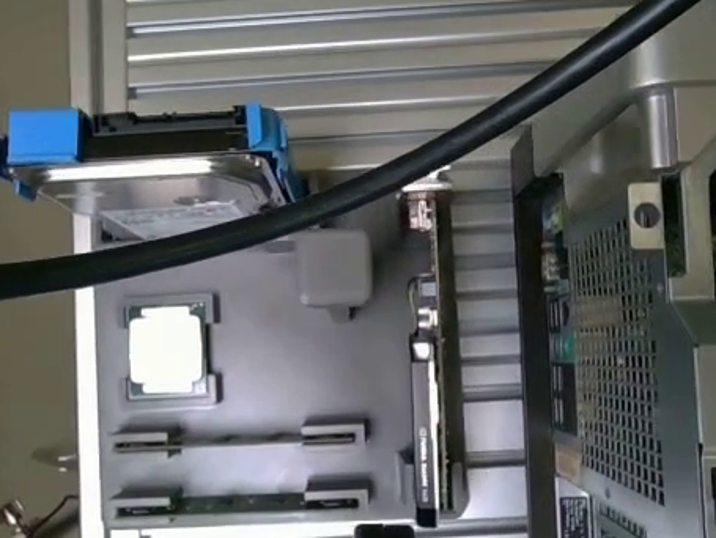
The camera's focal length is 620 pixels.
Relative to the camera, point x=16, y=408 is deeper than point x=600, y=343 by 91 cm.
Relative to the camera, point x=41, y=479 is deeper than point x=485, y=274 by 79 cm.
